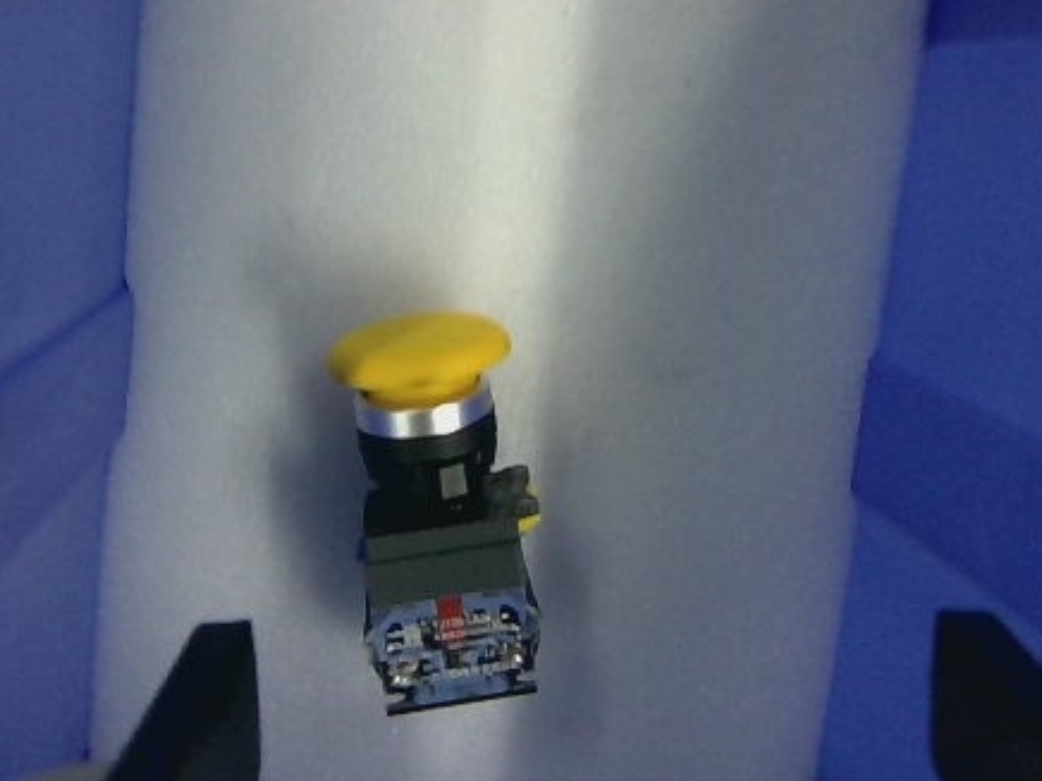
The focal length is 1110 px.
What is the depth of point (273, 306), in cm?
24.9
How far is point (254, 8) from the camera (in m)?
0.240
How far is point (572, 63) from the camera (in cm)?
25.0
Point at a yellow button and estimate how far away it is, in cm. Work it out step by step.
Pixel: (424, 359)
Opposite edges: (328, 360), (498, 360)
Span in the image = 498 - 328 = 170 px
Physical span: about 3.5 cm
Distance = focal length * physical span / span in the image = 1110 * 3.5 / 170 = 22.9 cm
